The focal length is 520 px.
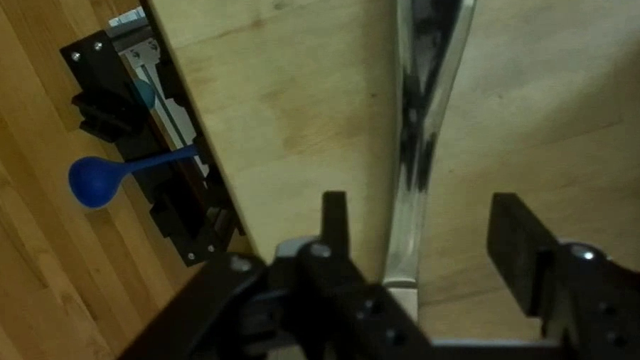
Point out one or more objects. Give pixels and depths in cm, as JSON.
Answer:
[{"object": "blue ladle", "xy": [98, 181], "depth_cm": 83.0}, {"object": "silver knife", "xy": [420, 88], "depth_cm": 17.1}]

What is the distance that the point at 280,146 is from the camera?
0.183 metres

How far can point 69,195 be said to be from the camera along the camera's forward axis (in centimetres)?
117.4

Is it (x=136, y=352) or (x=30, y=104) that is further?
(x=30, y=104)

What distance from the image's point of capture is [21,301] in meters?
1.278

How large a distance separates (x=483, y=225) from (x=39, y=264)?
4.209 feet

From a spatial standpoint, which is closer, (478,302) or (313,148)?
(313,148)

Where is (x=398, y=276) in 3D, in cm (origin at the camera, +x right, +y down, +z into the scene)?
(3.0, 3.7, 20.1)

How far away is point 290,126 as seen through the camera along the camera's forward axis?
0.180 metres

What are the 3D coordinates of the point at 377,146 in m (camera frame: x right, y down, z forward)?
(0.020, -0.012, 0.183)

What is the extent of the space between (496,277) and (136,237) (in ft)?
3.697

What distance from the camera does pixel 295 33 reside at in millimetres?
168

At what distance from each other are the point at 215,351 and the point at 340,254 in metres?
0.040

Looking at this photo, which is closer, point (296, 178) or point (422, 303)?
point (296, 178)

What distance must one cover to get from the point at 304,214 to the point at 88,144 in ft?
3.479

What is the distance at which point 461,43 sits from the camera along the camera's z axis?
0.547 feet

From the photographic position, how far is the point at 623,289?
0.106 metres

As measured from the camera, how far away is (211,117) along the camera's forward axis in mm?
179
